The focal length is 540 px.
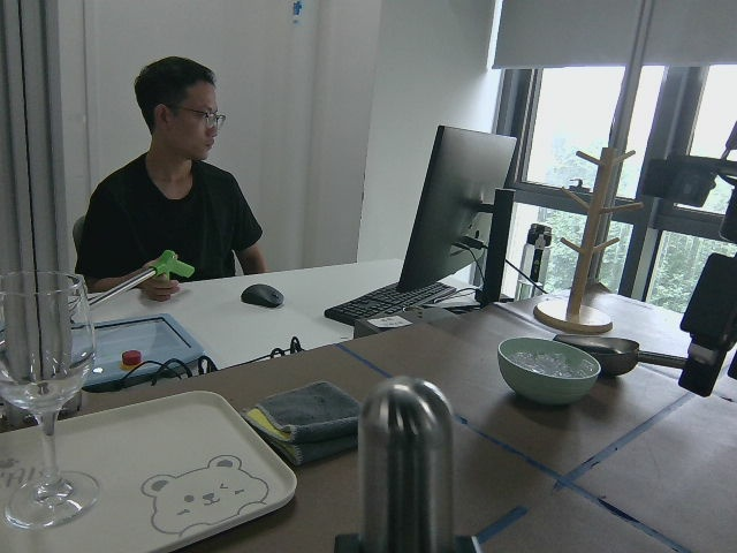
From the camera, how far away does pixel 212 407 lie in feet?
2.035

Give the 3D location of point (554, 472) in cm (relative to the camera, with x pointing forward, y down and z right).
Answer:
(56.6, 20.4, 19.6)

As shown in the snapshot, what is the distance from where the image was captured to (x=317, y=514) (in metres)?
0.472

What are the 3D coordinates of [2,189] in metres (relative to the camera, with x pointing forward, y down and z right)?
(0.497, -0.084, -0.342)

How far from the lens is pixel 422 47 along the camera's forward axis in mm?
2413

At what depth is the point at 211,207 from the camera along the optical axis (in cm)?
159.2

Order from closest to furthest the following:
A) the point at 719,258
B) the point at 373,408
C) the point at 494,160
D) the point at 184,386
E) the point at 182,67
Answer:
the point at 373,408, the point at 719,258, the point at 184,386, the point at 494,160, the point at 182,67

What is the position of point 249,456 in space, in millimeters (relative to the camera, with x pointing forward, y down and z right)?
(538, 178, -120)

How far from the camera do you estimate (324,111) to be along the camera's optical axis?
2.485 metres

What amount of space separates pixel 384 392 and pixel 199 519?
396mm

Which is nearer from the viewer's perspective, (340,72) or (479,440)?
(479,440)

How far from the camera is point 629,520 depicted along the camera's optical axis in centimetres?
50.4

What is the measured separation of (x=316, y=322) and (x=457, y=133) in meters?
0.504

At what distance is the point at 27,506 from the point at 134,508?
0.084 m

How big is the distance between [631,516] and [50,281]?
1.821ft

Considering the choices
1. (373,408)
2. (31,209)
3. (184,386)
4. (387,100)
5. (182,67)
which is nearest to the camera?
(373,408)

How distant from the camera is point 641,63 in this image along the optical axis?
1196 millimetres

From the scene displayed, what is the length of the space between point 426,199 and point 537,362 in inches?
14.09

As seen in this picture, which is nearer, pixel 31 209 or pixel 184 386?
pixel 31 209

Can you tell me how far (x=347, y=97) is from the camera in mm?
2372

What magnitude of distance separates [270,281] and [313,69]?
142.1 cm

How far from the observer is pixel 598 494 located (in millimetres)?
536
